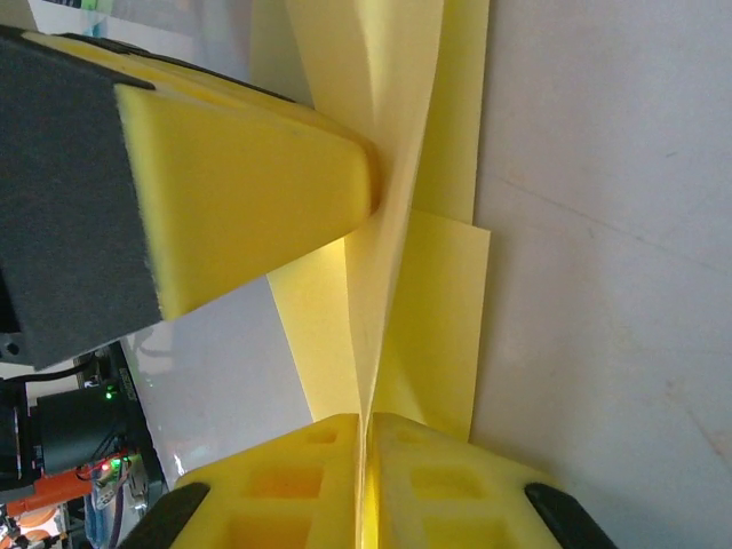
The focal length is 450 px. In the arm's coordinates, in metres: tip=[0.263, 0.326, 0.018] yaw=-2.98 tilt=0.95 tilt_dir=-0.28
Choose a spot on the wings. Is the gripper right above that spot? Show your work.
Wings: at (442, 332)
Where the gripper would land: (403, 423)
Error right in the image ≈ 0.013 m
Error up in the image ≈ 0.023 m
Image right, in the arm's axes = (cos(yaw), sin(yaw)) = (cos(-2.98), sin(-2.98)) = (-0.987, -0.161)
Image up, in the arm's axes = (-sin(yaw), cos(yaw)) = (0.161, -0.987)
Move = error right × image right + error up × image up = 0.013 × (-0.987, -0.161) + 0.023 × (0.161, -0.987) = (-0.009, -0.025) m
Target = tip + move = (0.263, 0.326) + (-0.009, -0.025) = (0.254, 0.301) m
Distance to move = √((-0.009)² + (-0.025)²) = 0.027 m
Lined up (within 0.02 m)? 0.027 ≥ 0.02, so no
